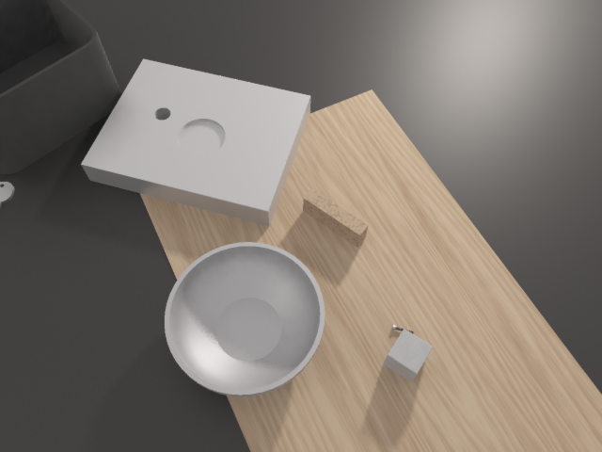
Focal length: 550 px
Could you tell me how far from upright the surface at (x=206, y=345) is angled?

Approximately 64°

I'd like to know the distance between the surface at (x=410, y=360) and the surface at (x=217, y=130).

Approximately 28.9 cm

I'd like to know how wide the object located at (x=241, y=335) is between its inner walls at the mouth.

Approximately 12.0 cm

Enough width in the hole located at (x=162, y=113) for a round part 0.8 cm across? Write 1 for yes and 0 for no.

1

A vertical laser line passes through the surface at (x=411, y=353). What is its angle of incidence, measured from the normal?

Approximately 0°

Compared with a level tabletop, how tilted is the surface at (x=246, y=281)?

Approximately 31°

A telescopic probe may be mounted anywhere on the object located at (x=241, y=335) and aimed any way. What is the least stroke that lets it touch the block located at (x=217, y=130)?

Approximately 4.0 cm

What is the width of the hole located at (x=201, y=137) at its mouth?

Approximately 4.7 cm

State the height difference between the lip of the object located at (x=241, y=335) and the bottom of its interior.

Approximately 3.8 cm

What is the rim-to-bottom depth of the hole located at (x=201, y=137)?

Approximately 0.4 cm

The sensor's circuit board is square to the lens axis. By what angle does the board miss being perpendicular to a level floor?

Approximately 61°

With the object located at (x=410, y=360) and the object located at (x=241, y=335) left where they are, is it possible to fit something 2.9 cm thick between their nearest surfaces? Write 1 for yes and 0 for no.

1

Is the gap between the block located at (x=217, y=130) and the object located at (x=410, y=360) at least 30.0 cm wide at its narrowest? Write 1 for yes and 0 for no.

0

